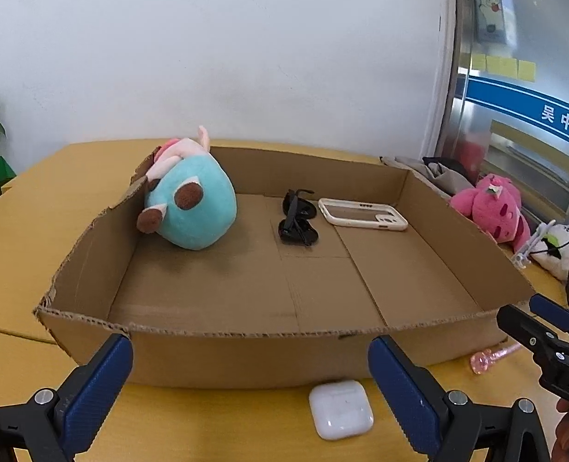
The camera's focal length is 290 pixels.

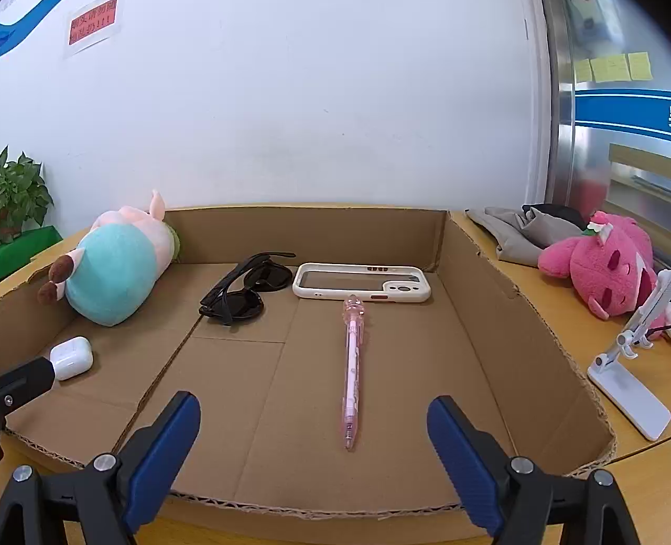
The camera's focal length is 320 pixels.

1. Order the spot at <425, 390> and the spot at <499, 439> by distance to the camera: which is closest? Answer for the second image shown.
The spot at <499, 439>
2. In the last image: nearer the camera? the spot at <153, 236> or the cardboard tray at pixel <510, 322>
The cardboard tray at pixel <510, 322>
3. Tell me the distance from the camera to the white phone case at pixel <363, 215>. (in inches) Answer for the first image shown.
17.9 in
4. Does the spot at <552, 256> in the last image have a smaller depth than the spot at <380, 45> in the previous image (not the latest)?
Yes
